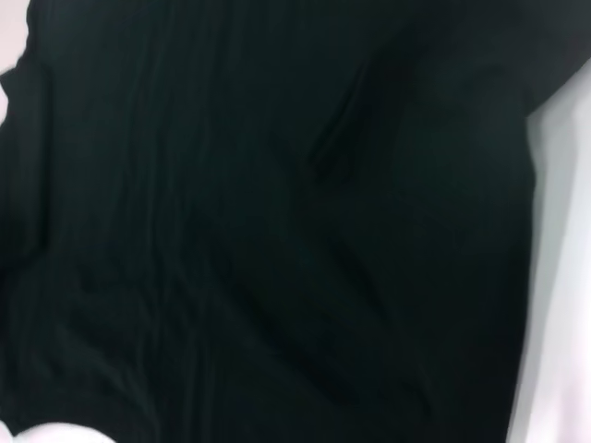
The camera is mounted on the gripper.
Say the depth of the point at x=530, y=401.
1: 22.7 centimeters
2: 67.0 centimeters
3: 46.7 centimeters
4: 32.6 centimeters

1

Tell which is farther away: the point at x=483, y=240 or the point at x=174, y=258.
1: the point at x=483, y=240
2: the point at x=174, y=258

2

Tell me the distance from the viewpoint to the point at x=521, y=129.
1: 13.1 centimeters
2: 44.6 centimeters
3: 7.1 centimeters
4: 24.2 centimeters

4

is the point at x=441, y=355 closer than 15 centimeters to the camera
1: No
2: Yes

1

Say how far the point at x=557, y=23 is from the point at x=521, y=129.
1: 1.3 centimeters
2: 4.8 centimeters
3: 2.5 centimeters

2

